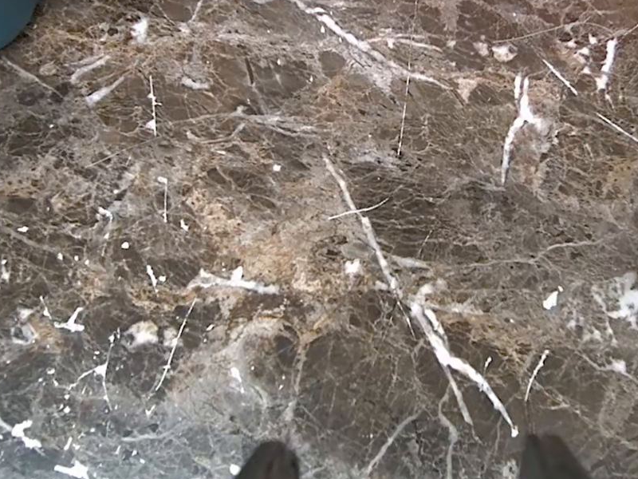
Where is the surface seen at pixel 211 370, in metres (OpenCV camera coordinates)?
(-0.051, 0.059, 0.294)

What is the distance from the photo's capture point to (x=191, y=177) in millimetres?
312

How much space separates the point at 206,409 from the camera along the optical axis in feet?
0.953

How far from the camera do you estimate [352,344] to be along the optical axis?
293 millimetres

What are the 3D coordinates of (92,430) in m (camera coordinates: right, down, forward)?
(-0.103, 0.082, 0.291)

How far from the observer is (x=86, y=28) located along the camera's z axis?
33.1 centimetres

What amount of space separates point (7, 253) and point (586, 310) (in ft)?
1.016

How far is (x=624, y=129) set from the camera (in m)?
0.309

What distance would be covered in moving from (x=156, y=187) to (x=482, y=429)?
21.2 cm

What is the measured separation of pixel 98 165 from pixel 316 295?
0.136 meters

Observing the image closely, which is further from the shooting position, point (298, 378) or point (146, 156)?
point (146, 156)

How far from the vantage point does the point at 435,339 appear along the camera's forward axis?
291 mm

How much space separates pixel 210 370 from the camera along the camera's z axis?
0.293 m

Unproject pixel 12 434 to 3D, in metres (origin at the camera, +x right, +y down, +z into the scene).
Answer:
(-0.139, 0.081, 0.293)

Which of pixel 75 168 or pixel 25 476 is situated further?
pixel 75 168

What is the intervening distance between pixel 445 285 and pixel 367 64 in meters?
0.134

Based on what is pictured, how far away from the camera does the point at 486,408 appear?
0.933ft

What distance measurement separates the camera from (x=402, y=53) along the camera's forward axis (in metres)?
0.322

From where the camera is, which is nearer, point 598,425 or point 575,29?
point 598,425

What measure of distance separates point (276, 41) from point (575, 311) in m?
0.232

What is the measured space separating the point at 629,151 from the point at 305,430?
9.56 inches
